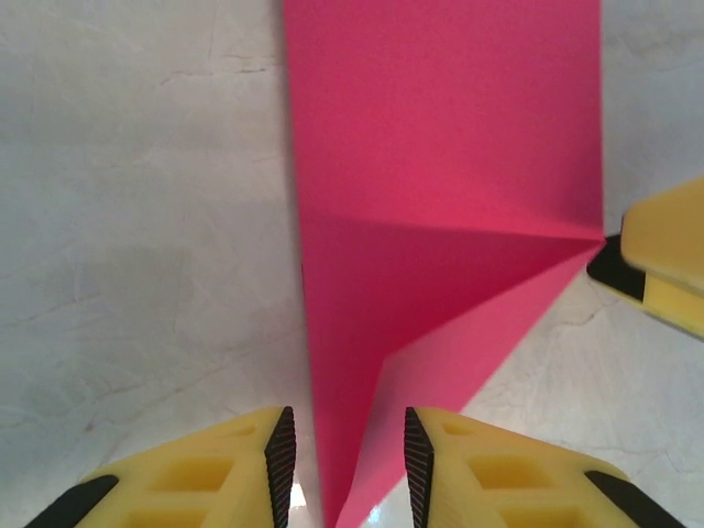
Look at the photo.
Measured only along the gripper's pointing direction, how far away from the fingertips is the paper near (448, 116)? No need to be exact. Use a full sentence. Along the gripper's pointing direction, the paper lies ahead of the fingertips by 4 inches.
On which side, left or right, of the fingers is the paper? Use a full sentence. The paper lies to the gripper's right.
Before grasping, in my camera's picture, do I need to go up or down to point straight at the paper? Use a full sentence. To point right at the paper, the image-frame shift for the gripper is up.
